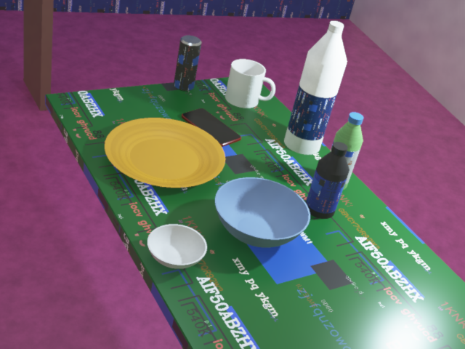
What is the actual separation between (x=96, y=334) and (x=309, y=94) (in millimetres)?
1163

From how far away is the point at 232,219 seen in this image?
1.334 metres

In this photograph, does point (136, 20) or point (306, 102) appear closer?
point (306, 102)

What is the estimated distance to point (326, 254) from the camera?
131.1cm

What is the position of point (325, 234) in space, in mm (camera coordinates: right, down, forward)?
(186, 121, 1360)

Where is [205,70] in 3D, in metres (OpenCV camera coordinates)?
(-0.155, -0.588, 3.838)

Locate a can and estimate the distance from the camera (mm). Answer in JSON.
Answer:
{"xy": [187, 62], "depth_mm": 1674}

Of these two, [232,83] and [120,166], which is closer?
[120,166]

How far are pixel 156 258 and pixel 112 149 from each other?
1.134ft

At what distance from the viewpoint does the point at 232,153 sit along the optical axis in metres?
1.536

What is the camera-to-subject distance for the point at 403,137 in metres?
3.640

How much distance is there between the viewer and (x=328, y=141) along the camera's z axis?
3458 millimetres

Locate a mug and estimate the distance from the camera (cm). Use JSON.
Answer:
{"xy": [247, 85], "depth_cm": 167.5}

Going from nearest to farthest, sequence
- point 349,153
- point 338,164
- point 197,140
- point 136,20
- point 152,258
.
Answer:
point 152,258 < point 338,164 < point 349,153 < point 197,140 < point 136,20

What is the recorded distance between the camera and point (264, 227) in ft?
4.378

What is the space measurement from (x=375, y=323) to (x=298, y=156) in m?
0.505

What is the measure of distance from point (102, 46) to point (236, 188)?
8.881 ft

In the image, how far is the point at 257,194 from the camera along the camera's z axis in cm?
137.3

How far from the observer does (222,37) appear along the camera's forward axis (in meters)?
4.248
